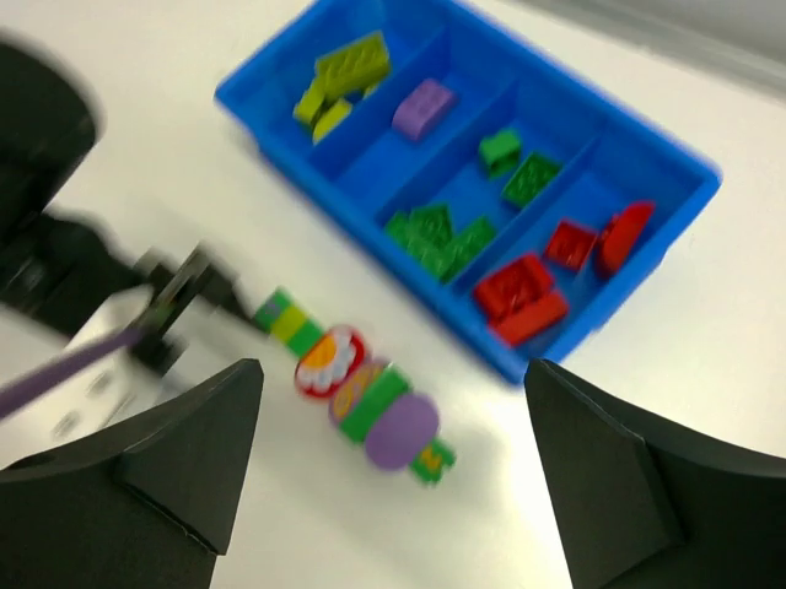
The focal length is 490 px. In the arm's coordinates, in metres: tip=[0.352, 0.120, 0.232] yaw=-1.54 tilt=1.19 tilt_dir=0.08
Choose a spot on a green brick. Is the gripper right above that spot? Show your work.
Green brick: pixel (391, 385)
Spot straight below the gripper: (435, 425)
Error right in the picture ≈ -0.031 m
Error up in the picture ≈ 0.028 m
Picture right, in the arm's axes = (cos(yaw), sin(yaw)) = (cos(-1.54), sin(-1.54)) = (0.031, -1.000)
Picture up, in the arm's axes = (-sin(yaw), cos(yaw)) = (1.000, 0.031)
Move = error right × picture right + error up × picture up = -0.031 × (0.031, -1.000) + 0.028 × (1.000, 0.031) = (0.027, 0.032) m
Target = tip + move = (0.352, 0.120) + (0.027, 0.032) = (0.379, 0.152) m
Distance to move = √(0.027² + 0.032²) = 0.042 m
Lined up (within 0.02 m)? 0.042 ≥ 0.02, so no
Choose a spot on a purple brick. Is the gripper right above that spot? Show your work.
Purple brick: pixel (421, 111)
Spot straight below the gripper: (435, 425)
Error right in the picture ≈ -0.002 m
Error up in the picture ≈ 0.273 m
Picture right, in the arm's axes = (cos(yaw), sin(yaw)) = (cos(-1.54), sin(-1.54)) = (0.031, -1.000)
Picture up, in the arm's axes = (-sin(yaw), cos(yaw)) = (1.000, 0.031)
Move = error right × picture right + error up × picture up = -0.002 × (0.031, -1.000) + 0.273 × (1.000, 0.031) = (0.273, 0.010) m
Target = tip + move = (0.352, 0.120) + (0.273, 0.010) = (0.625, 0.130) m
Distance to move = √(0.273² + 0.010²) = 0.273 m
Lined up (within 0.02 m)? 0.273 ≥ 0.02, so no
